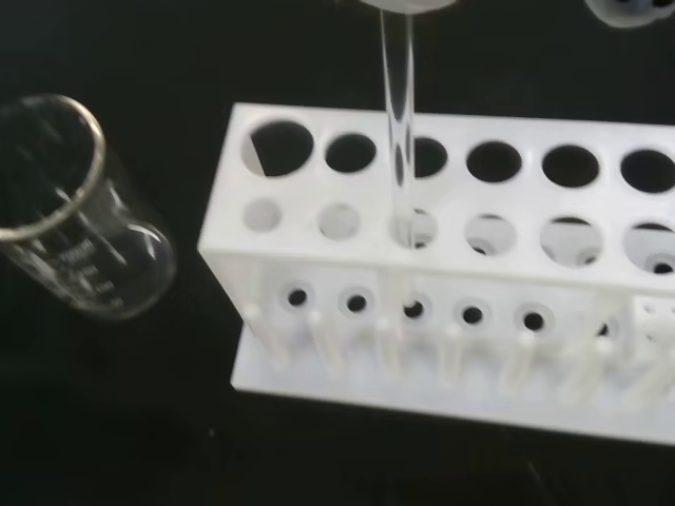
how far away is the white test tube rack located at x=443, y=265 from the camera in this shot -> ~23.1 centimetres.
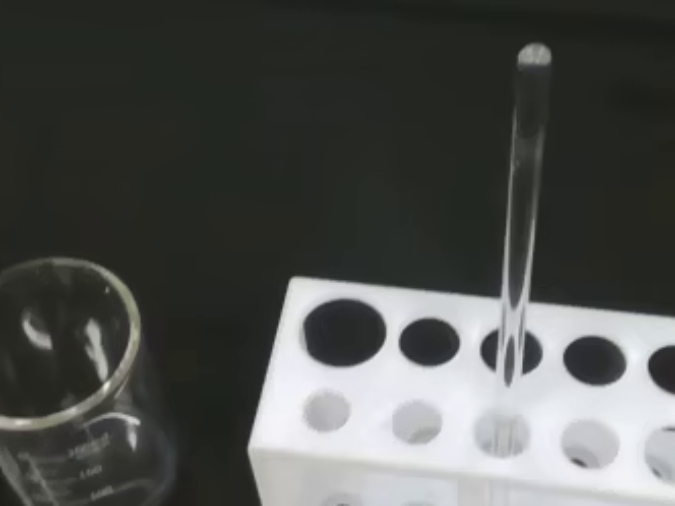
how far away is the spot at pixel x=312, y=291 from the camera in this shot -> ~44.4 centimetres.
